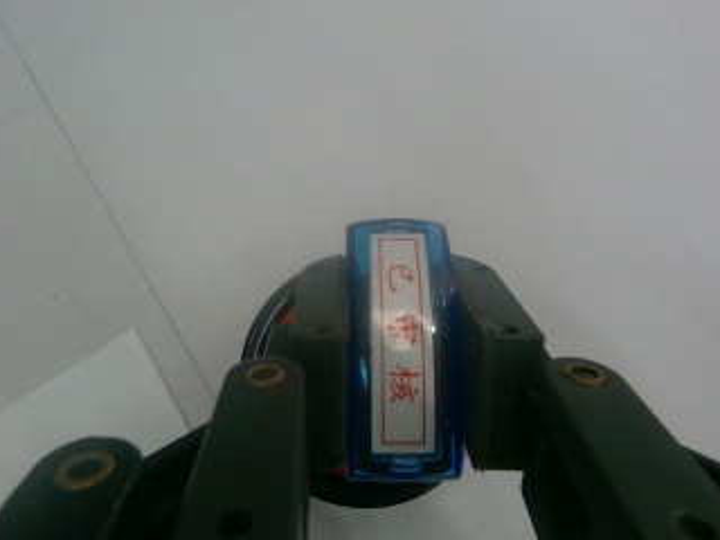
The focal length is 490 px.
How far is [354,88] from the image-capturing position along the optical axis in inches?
7.36

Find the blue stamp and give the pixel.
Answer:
(403, 349)

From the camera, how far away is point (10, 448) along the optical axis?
138mm

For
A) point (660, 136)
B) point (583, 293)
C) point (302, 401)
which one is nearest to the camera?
point (302, 401)

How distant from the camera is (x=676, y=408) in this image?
0.145m

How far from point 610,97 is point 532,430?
0.528 feet

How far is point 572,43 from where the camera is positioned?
197 mm

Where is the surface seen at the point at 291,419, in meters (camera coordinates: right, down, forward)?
(-0.009, 0.019, 0.061)

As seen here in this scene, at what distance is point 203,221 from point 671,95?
0.595ft

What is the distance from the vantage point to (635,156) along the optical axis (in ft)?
0.584

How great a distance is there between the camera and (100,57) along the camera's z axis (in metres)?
0.191

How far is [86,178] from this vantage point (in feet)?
0.562

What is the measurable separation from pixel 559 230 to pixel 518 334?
0.342 ft

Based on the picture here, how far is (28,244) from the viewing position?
16.2 centimetres

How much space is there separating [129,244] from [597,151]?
0.168m

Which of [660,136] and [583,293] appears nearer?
[583,293]

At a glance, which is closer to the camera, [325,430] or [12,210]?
[325,430]

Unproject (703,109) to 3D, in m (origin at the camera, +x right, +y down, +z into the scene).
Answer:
(0.130, -0.061, 0.186)
